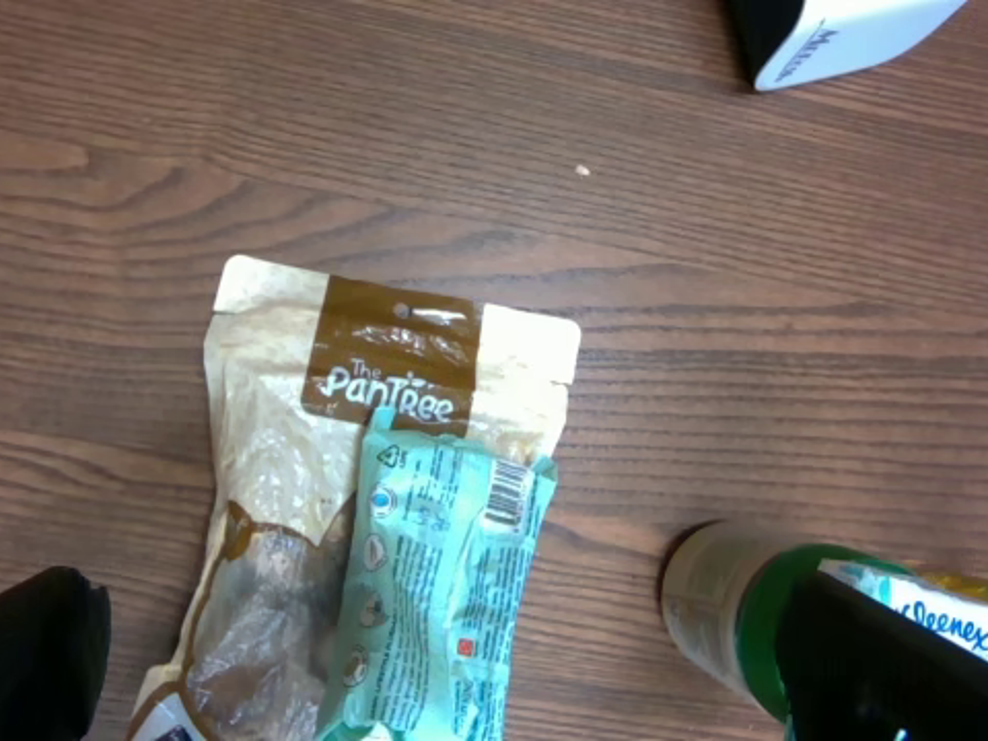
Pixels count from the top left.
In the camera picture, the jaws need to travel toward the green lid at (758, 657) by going down.
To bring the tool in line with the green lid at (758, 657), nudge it right.
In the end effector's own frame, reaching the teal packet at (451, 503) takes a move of 1.2 centimeters right, 8.1 centimeters down and 13.2 centimeters forward.
